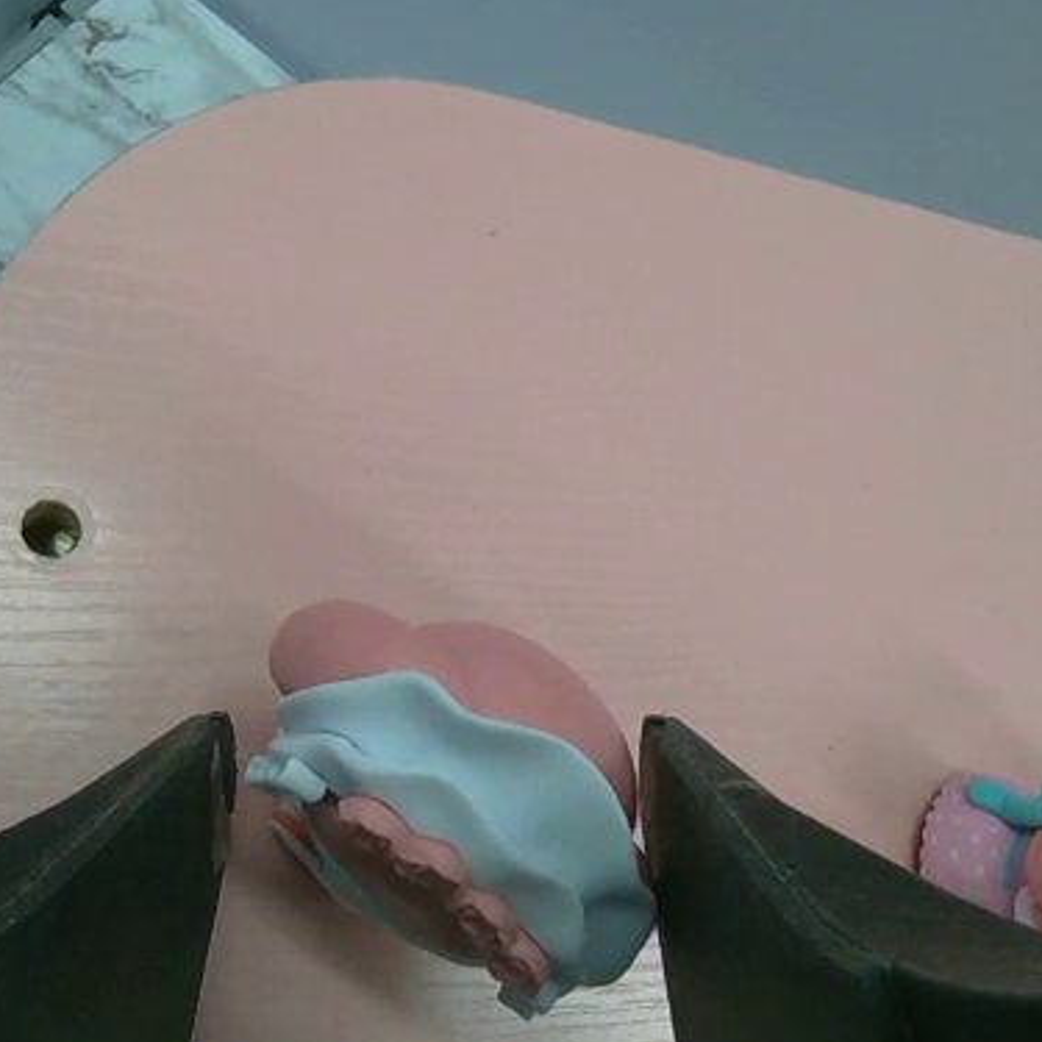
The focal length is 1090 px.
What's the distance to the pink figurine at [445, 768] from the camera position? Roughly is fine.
111 millimetres.
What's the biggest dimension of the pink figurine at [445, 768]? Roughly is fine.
51 millimetres.
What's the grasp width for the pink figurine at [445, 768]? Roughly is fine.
36 millimetres.
